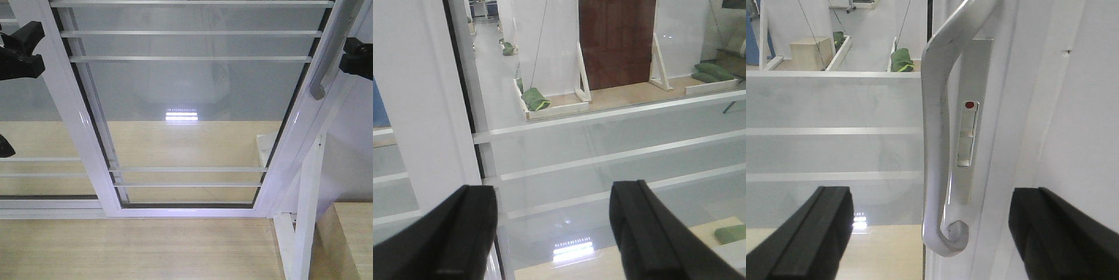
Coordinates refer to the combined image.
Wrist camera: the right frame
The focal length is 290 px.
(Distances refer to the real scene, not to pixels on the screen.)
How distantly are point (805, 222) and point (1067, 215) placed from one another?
0.271ft

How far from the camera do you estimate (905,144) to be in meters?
0.343

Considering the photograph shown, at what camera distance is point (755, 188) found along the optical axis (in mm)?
371

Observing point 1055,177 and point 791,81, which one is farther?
point 1055,177

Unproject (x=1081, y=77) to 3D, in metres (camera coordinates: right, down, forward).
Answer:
(0.144, -0.051, 0.286)

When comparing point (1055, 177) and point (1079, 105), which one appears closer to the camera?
point (1079, 105)

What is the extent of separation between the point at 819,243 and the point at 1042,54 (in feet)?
0.834

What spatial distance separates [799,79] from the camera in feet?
0.984

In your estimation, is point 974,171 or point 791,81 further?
point 974,171

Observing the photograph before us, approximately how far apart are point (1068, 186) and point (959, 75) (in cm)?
19.7

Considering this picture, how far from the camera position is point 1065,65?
0.920ft

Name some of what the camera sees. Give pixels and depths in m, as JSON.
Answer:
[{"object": "handle", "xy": [938, 146], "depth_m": 0.265}]

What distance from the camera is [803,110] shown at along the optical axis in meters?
0.313

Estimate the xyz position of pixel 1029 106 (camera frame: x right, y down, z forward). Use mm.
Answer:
(100, -25, 303)

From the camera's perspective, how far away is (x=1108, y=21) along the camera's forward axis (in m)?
0.251

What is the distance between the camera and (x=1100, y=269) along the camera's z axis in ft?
0.244

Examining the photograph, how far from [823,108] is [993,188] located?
0.732 feet
